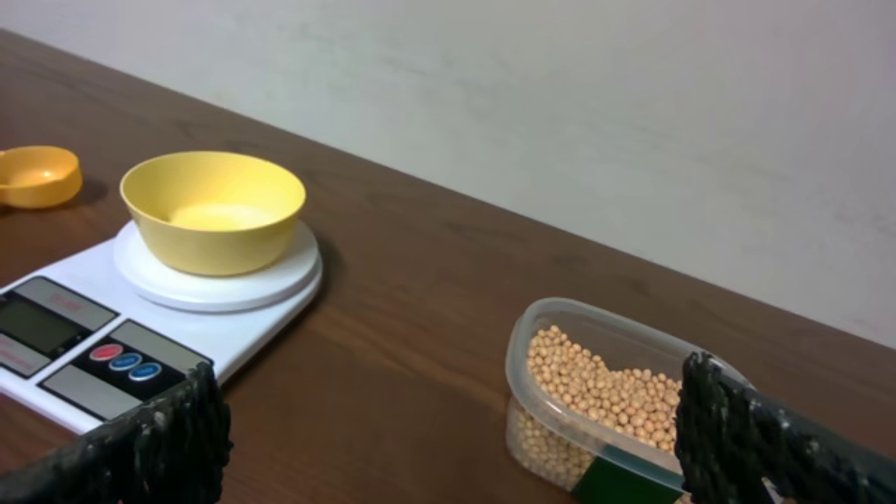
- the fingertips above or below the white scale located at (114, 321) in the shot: below
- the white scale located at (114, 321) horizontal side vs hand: left
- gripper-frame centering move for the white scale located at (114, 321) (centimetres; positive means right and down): [-21, 9]
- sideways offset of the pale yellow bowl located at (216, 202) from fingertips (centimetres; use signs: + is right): -18
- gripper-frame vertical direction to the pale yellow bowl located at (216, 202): down
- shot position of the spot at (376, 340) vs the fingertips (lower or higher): higher
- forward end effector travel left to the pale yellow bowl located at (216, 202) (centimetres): 27
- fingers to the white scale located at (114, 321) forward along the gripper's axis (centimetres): 16
